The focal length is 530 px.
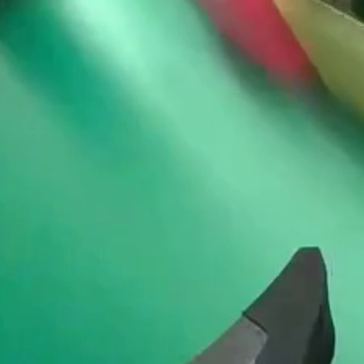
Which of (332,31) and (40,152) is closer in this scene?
(332,31)

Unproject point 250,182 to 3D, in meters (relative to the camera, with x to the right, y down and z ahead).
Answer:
(0.035, 0.000, 0.263)

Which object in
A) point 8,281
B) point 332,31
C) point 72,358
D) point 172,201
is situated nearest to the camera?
point 332,31

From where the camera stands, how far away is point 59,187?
0.352 m

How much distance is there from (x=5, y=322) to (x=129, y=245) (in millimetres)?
72

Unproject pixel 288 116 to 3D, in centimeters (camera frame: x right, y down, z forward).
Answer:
(5.8, -3.5, 28.2)

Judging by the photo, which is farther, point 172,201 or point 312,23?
point 172,201

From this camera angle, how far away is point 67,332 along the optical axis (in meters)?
0.260

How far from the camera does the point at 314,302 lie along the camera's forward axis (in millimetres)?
77

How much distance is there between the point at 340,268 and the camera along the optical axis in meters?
0.201

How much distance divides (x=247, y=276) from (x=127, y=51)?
271 mm

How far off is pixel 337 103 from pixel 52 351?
0.594 ft

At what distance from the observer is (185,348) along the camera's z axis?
0.711 ft

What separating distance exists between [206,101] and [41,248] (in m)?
0.127

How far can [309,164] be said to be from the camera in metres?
0.249

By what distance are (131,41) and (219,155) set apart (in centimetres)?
20.0

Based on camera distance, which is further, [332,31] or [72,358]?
[72,358]

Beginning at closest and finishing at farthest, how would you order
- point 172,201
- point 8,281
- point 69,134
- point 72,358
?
point 72,358 → point 172,201 → point 8,281 → point 69,134

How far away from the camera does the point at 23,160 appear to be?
0.401 meters

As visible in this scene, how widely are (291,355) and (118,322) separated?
19.3cm

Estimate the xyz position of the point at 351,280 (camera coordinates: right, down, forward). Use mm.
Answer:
(65, 38, 195)

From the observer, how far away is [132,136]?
1.147 feet

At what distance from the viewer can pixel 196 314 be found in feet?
0.739
